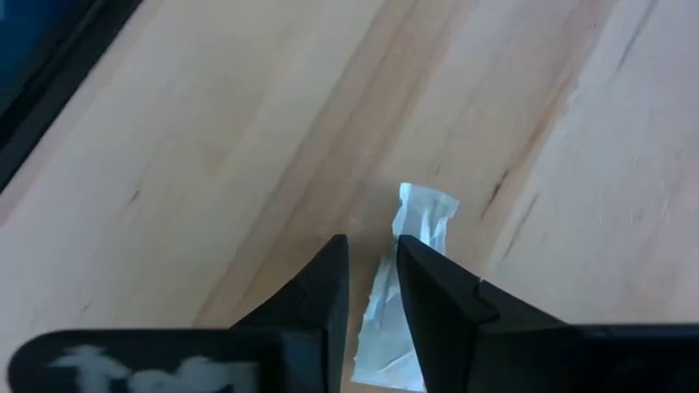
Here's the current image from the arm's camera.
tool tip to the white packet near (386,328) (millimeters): 21
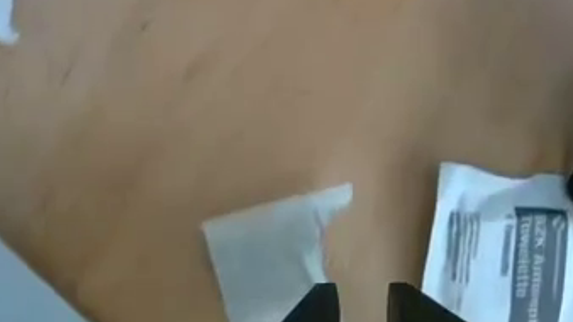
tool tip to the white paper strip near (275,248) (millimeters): 24
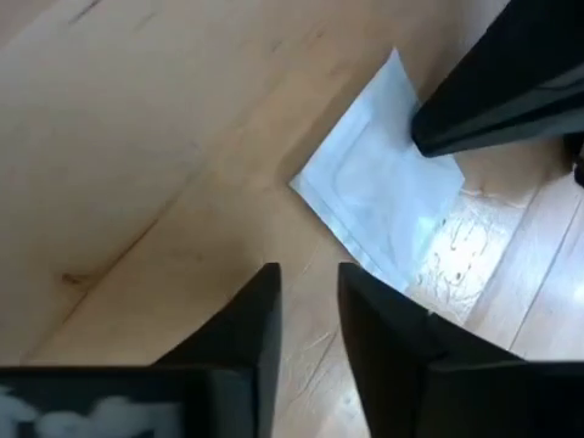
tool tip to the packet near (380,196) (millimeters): 42
